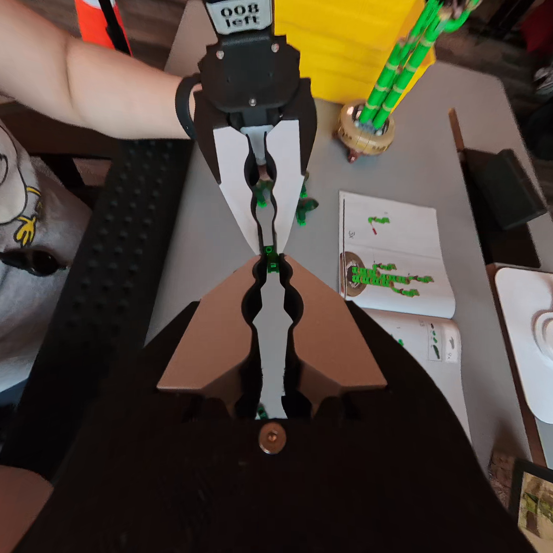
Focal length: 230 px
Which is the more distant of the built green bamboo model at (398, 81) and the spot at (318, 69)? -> The spot at (318, 69)
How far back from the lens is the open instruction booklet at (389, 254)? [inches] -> 14.4 inches
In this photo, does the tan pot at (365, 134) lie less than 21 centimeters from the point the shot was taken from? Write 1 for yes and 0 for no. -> 0
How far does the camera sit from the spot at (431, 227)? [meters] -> 0.396 meters
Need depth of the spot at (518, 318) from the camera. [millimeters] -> 362 millimeters
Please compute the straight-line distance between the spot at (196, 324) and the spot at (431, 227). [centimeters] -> 43.9 centimeters
